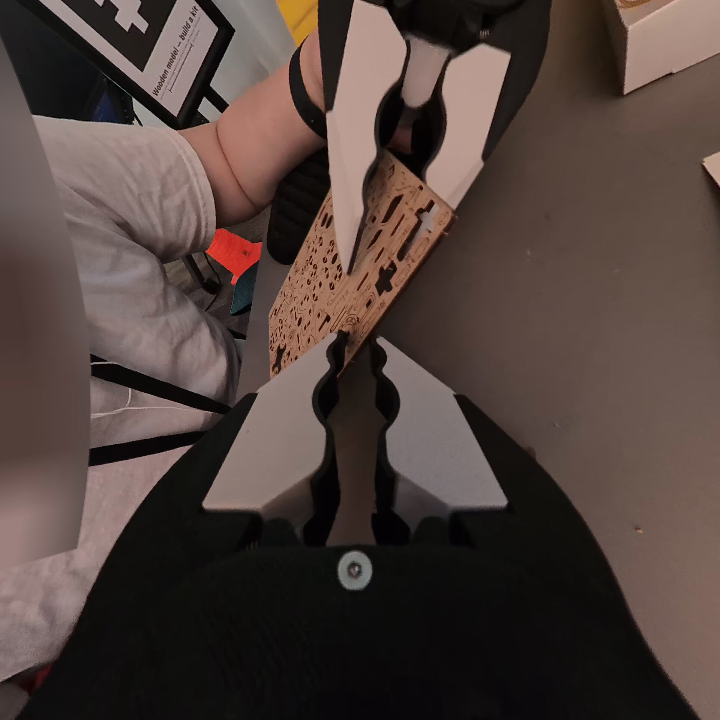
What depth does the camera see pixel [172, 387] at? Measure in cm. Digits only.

27.6

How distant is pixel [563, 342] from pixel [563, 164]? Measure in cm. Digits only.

10.8

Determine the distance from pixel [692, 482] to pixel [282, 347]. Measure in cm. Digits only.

21.4

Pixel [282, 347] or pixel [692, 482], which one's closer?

pixel [692, 482]

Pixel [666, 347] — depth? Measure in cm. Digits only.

12.4

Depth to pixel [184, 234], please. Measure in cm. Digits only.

32.0

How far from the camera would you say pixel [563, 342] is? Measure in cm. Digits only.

14.7

